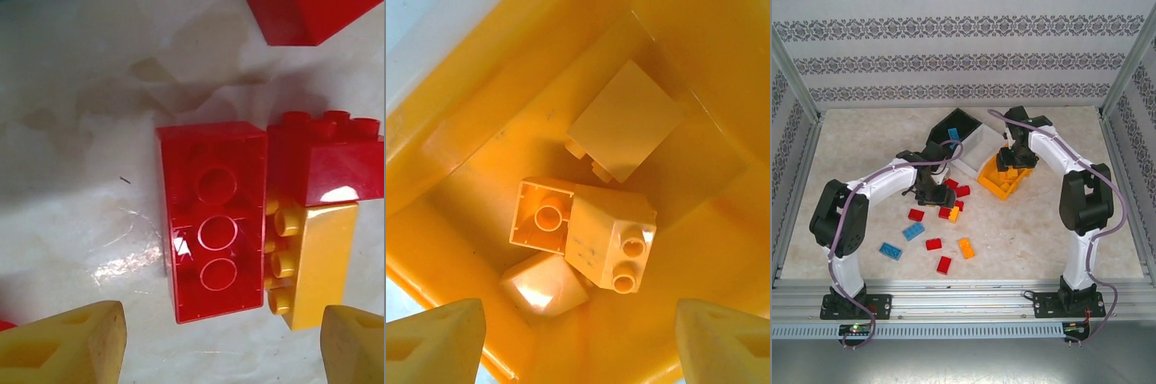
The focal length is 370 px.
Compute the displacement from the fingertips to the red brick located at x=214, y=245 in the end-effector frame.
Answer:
0.1 inches to the left, then 0.1 inches up, then 1.1 inches forward
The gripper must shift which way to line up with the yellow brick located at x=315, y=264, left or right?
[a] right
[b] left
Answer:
[a] right
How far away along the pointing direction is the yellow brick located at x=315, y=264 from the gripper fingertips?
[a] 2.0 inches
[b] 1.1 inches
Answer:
[b] 1.1 inches
